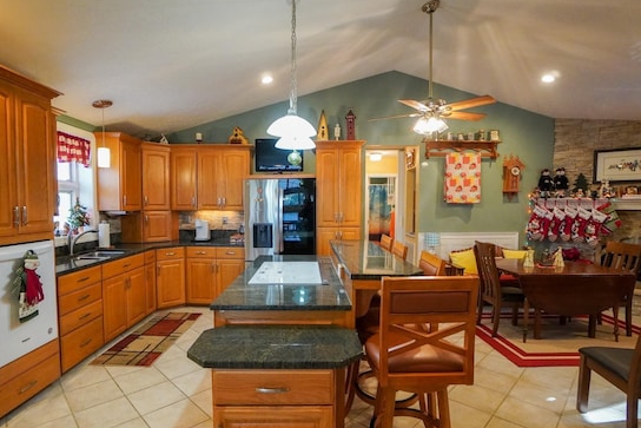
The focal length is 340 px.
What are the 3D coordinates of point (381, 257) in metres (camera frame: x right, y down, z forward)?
(0.40, 0.29, 2.23)

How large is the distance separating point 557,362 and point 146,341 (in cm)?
376

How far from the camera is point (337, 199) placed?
4362 millimetres

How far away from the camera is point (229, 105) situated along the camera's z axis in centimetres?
437

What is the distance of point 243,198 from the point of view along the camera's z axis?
439 centimetres

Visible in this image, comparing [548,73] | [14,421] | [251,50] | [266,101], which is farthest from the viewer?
[266,101]

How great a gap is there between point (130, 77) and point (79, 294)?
1926mm

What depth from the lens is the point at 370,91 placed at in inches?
191

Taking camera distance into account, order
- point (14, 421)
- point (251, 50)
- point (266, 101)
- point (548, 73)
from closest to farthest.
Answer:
point (14, 421) < point (251, 50) < point (548, 73) < point (266, 101)

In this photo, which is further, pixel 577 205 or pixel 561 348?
pixel 577 205

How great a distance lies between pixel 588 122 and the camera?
15.6ft

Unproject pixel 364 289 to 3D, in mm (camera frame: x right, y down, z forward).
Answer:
(210, 365, 1622)

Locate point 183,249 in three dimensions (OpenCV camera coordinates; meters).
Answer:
(-1.76, 0.46, 4.26)

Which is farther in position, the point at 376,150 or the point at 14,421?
the point at 376,150

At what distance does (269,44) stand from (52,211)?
2207mm

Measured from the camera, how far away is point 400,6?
10.1 ft

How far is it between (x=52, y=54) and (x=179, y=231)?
8.87 ft

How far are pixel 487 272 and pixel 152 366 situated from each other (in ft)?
11.1

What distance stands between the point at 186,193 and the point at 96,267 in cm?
175

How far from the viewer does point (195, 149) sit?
448 cm

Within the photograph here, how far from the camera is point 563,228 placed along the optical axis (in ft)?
15.4

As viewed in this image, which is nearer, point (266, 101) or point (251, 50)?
point (251, 50)

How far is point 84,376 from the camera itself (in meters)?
2.55
